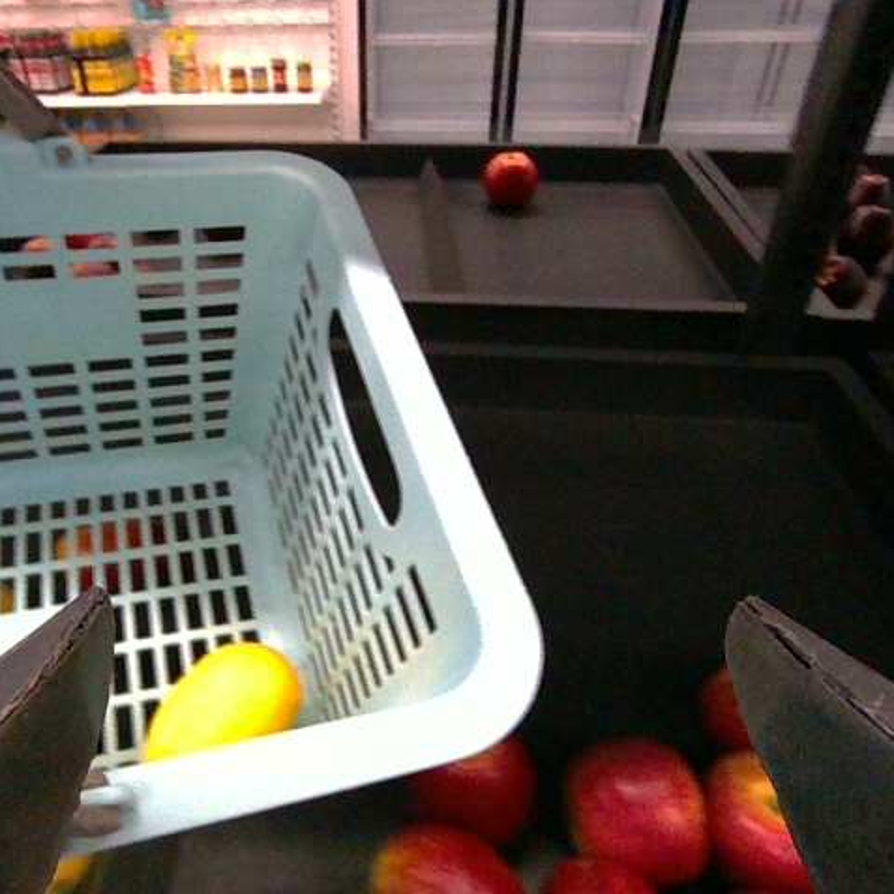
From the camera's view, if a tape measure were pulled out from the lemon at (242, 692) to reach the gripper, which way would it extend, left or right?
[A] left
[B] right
[B]

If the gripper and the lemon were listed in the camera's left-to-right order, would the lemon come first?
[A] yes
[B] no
[A]

